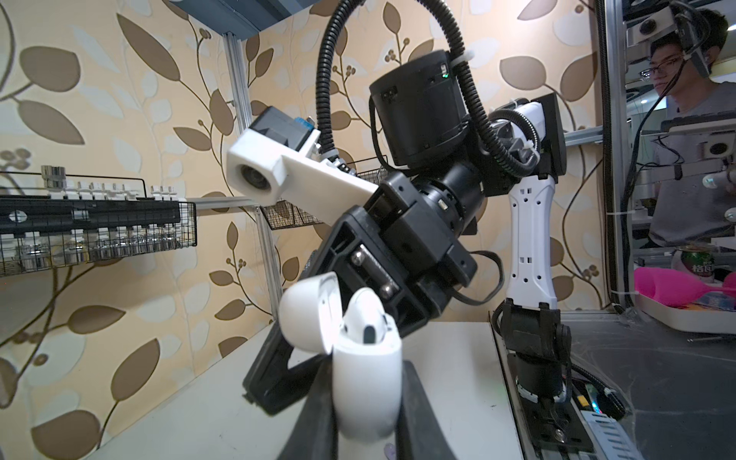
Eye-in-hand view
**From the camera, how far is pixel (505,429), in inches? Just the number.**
14.8

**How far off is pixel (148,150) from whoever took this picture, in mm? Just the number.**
624

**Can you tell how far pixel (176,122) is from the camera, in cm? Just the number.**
69.7

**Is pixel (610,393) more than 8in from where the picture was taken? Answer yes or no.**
yes

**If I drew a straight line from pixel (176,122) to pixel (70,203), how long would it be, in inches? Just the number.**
16.3

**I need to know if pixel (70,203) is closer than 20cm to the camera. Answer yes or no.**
no

